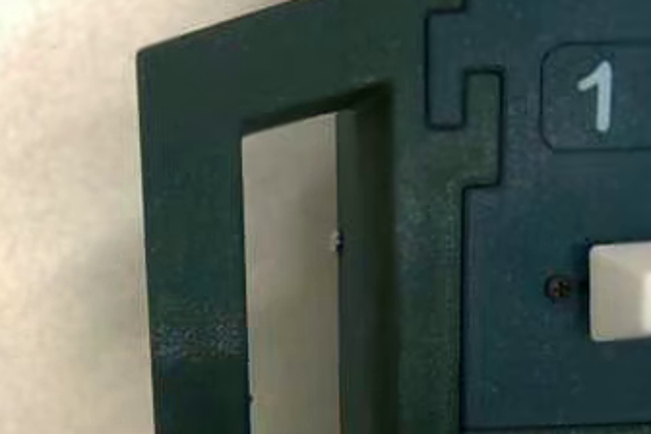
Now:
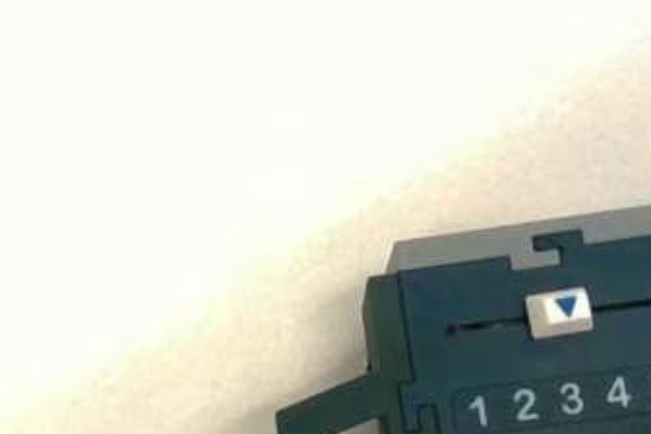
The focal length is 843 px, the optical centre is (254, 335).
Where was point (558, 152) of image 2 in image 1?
out of view
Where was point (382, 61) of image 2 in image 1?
out of view
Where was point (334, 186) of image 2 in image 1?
out of view
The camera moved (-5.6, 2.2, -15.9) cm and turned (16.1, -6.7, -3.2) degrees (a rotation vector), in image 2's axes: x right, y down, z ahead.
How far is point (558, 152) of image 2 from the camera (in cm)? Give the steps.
Match in image 1: out of view, so can't triangulate
Estimated depth ≈ 37.1 cm
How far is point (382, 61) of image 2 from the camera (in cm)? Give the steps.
Match in image 1: out of view, so can't triangulate
Estimated depth ≈ 38.4 cm
